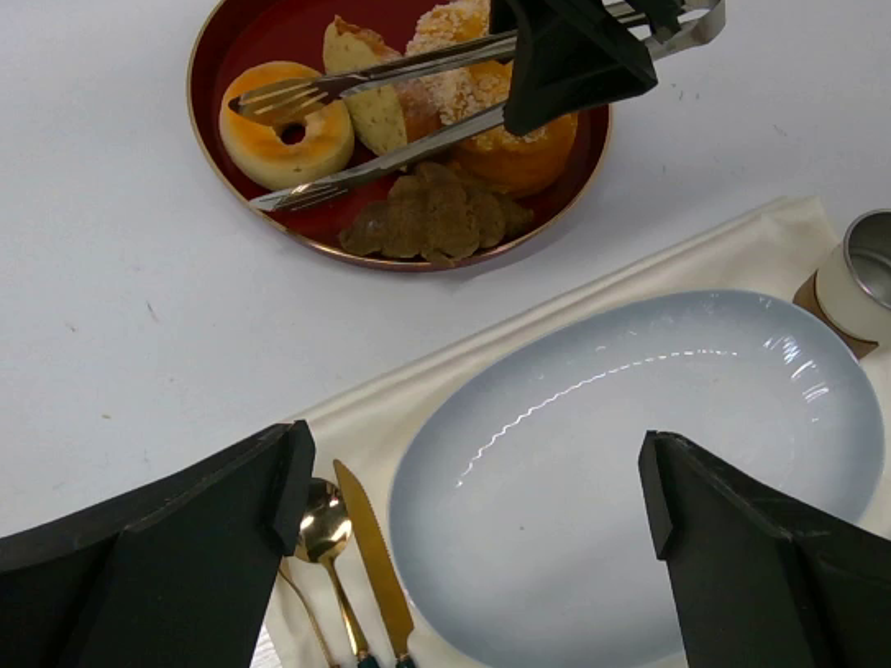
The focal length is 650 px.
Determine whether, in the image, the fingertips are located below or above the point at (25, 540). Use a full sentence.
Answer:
In the image, the fingertips are above the point at (25, 540).
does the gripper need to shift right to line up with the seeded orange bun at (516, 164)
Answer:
Yes.
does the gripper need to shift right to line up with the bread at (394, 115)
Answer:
No.
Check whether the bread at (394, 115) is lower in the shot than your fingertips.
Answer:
No.
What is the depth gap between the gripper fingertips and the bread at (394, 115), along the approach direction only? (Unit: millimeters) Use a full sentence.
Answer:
The axial distance from the jaws to the bread at (394, 115) is 289 millimeters.
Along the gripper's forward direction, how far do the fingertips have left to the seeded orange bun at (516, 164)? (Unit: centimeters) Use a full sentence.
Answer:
The fingertips would draw level with the seeded orange bun at (516, 164) after a forward move of 28.6 centimeters.
